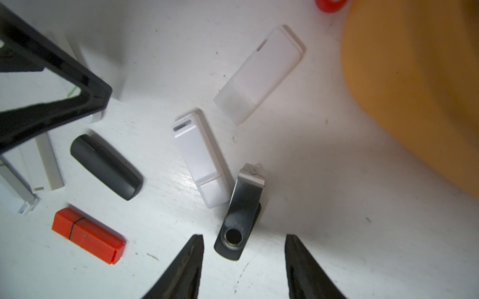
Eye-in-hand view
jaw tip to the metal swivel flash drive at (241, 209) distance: 18 mm
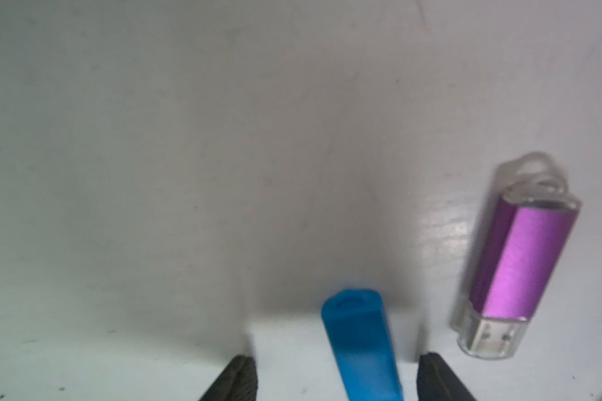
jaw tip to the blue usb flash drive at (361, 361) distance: 9 mm
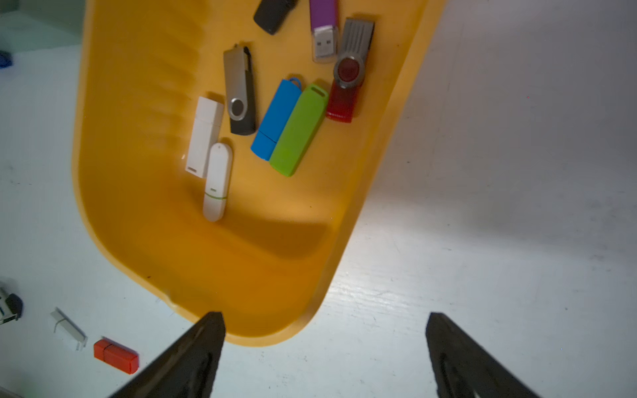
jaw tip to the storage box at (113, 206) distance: 140 mm
